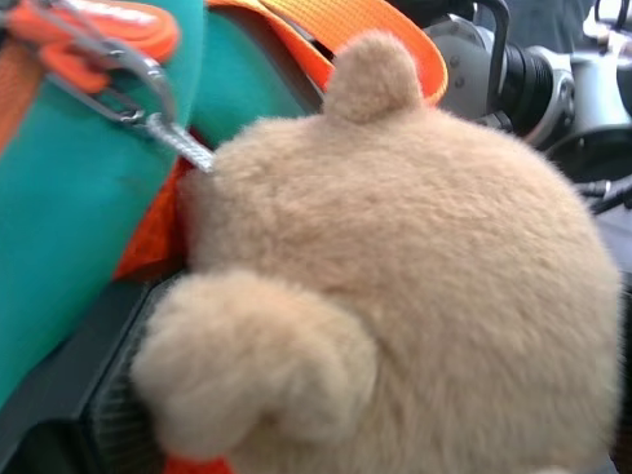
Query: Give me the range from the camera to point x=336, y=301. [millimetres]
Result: The camera is 67 millimetres from point x=336, y=301.
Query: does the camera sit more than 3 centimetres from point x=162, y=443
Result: yep
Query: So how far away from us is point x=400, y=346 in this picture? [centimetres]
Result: It's roughly 6.4 centimetres from the lens.
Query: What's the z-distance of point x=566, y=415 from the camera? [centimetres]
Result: That's 6.5 centimetres.
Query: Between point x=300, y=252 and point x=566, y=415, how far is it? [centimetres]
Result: They're about 4.2 centimetres apart.
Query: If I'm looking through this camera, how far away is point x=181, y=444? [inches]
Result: Somewhere near 2.5 inches.
